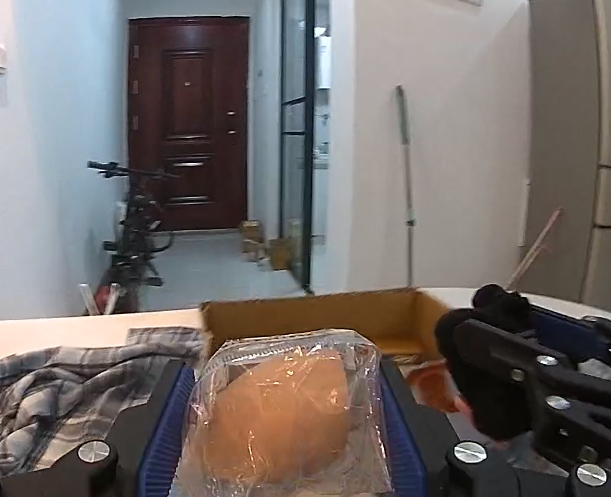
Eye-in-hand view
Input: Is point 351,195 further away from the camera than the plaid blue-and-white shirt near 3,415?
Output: yep
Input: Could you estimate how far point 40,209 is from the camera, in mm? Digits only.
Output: 1483
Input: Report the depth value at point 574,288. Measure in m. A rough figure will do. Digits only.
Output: 1.61
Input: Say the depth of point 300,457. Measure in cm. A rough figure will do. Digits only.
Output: 10
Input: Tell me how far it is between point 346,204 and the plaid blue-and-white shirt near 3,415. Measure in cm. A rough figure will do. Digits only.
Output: 156
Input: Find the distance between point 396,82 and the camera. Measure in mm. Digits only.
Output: 1606
